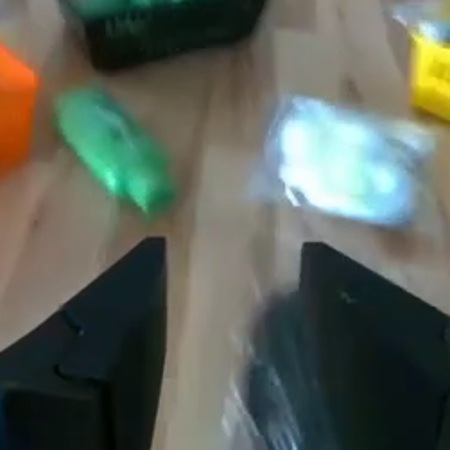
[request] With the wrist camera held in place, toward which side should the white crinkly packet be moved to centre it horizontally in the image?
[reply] Left
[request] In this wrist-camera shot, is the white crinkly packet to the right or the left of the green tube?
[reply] Right
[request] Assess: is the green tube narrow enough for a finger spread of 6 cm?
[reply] Yes
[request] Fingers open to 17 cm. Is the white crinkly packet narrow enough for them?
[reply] Yes
